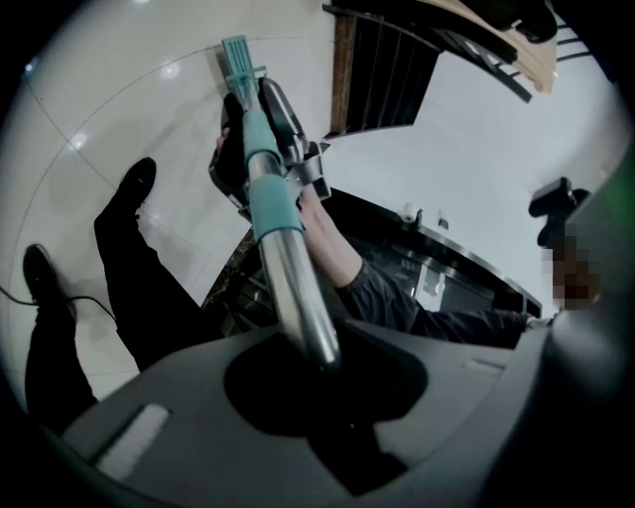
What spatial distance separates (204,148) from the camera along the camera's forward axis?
0.399 meters

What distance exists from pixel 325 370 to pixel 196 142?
684 millimetres

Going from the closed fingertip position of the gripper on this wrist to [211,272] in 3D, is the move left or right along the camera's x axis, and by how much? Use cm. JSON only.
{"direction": "left", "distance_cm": 55.4}

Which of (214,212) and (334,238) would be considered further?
(214,212)

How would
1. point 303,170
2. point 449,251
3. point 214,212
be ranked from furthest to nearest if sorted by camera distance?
1. point 449,251
2. point 214,212
3. point 303,170

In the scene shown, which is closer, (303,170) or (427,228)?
(303,170)

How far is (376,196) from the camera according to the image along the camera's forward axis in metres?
0.978

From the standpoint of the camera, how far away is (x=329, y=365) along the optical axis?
0.232ft

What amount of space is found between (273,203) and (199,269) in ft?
2.441

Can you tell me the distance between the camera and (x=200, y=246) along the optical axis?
56.1 centimetres

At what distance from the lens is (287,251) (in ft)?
0.284

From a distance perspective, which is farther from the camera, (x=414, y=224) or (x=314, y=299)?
(x=414, y=224)

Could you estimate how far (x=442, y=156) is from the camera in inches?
41.79

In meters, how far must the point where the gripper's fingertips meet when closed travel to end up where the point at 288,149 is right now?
0.185

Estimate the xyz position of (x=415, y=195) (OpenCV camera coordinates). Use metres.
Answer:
(0.720, -0.430, 0.960)

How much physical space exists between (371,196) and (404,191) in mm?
271

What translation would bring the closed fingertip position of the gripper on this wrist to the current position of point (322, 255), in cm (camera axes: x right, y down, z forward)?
(0.0, -5.0, 13.2)

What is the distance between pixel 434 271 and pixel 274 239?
126.7 centimetres

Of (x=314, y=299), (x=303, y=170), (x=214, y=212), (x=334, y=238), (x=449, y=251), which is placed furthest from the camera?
(x=449, y=251)

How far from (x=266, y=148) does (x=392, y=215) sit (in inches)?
40.63

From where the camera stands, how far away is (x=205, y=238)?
574 millimetres

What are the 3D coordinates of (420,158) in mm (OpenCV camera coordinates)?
(919, -863, 1062)

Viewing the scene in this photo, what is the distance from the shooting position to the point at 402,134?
3.877ft

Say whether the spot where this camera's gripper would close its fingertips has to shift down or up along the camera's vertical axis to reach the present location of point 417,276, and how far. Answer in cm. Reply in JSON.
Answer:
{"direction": "down", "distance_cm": 11.4}

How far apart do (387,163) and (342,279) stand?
1.253 meters

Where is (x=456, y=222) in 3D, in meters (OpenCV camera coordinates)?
(1.045, -0.234, 0.879)

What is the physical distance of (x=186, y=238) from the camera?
0.482m
